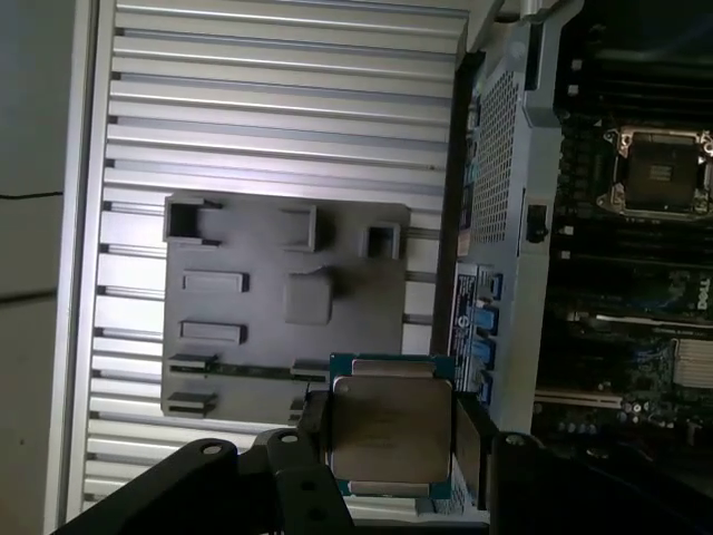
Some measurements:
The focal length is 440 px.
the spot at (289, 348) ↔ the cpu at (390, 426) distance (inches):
10.1
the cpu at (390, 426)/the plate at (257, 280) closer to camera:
cpu
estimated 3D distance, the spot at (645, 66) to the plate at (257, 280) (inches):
15.0
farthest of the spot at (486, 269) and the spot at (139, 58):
spot at (139, 58)
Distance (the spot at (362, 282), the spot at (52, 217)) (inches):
49.0
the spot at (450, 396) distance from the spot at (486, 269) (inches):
5.9
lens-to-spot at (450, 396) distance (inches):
6.2
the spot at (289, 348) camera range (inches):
15.8
